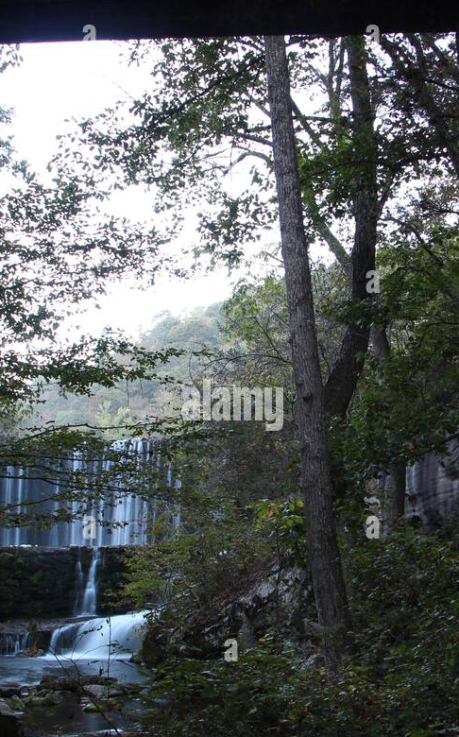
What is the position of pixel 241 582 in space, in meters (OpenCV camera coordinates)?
(0.17, 3.00, 11.81)

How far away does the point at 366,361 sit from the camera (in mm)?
7845

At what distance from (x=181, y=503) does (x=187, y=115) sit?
171 inches

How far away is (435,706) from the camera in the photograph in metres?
4.76

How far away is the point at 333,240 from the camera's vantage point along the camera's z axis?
1463cm

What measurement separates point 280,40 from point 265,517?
480 centimetres

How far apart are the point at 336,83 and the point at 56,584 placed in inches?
424

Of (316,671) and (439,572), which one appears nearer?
(316,671)

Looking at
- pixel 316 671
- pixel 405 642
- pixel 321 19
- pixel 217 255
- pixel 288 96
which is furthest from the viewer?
pixel 217 255

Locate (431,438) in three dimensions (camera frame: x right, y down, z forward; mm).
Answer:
(1669, 588, 7080)

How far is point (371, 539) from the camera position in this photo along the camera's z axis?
880 centimetres

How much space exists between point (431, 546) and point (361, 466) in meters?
1.40

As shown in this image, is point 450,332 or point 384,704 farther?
point 450,332

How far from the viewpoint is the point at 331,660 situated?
6912 mm

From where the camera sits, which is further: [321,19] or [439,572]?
[439,572]

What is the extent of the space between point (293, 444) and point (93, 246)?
19.2 feet

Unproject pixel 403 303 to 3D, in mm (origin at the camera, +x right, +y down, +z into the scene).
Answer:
(1567, -570, 7807)

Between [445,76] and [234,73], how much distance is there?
2.19 m

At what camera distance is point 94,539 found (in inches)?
816

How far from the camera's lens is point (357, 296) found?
9.27 m

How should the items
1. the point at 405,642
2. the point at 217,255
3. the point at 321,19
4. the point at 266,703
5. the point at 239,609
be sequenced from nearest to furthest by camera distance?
the point at 321,19 → the point at 266,703 → the point at 405,642 → the point at 239,609 → the point at 217,255

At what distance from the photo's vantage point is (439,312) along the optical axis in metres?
8.47

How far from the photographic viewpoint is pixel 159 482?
23.5 ft
